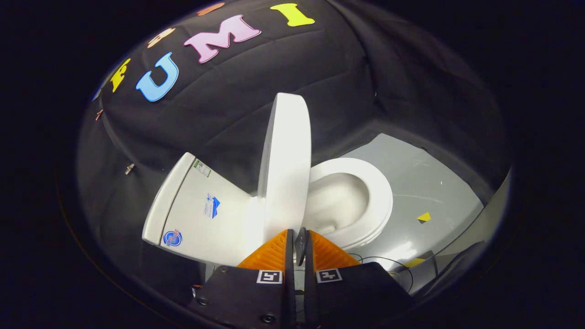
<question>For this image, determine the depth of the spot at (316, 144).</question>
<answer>106.2 cm.</answer>
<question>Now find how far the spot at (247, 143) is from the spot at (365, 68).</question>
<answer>99.0 cm.</answer>
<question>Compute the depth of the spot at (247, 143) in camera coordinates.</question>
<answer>89.2 cm.</answer>
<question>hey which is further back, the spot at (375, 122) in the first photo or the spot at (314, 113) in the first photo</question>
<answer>The spot at (375, 122) in the first photo.</answer>
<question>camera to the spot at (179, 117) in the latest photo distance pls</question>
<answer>60.6 cm.</answer>
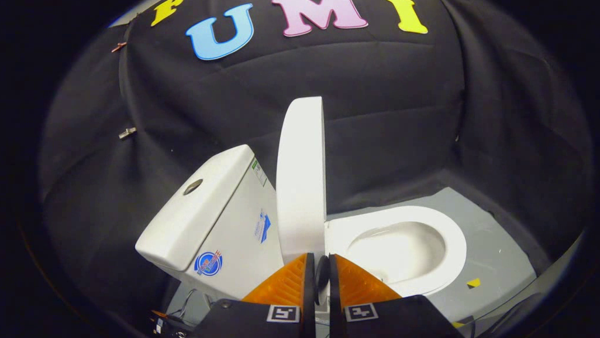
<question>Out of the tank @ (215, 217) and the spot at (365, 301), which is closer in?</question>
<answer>The spot at (365, 301).</answer>
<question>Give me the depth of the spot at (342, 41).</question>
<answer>59.8 cm.</answer>
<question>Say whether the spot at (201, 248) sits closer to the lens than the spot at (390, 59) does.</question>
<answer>Yes.</answer>
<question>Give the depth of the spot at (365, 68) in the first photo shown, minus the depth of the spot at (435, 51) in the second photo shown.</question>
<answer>13.1 cm.</answer>
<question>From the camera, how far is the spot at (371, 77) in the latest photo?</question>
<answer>68.7 cm.</answer>
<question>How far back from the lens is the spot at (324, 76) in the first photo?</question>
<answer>69.7 cm.</answer>
